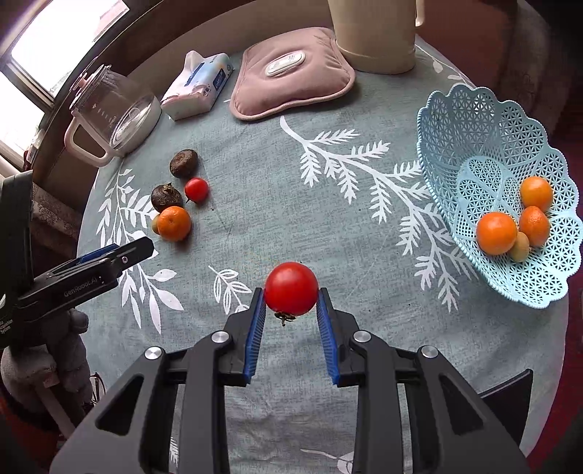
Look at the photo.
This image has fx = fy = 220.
Range to point (379, 383), in centimeters?
Approx. 5.4 cm

From the camera, how far is point (180, 354), in centimeters?
Approx. 7.2 cm

distance point (216, 212) and point (180, 354)
Give it in centimeters.
Approx. 18.5 cm

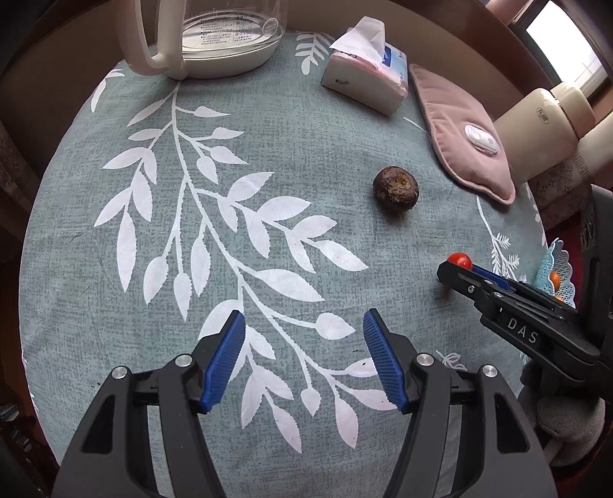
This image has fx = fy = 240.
Range to point (229, 159), in centimeters?
Approx. 16.5 cm

From the camera, how far is point (159, 212), in centimeters?
Approx. 14.1 cm

distance point (490, 318) and point (249, 128)
Give it in centimeters.
Approx. 22.3 cm

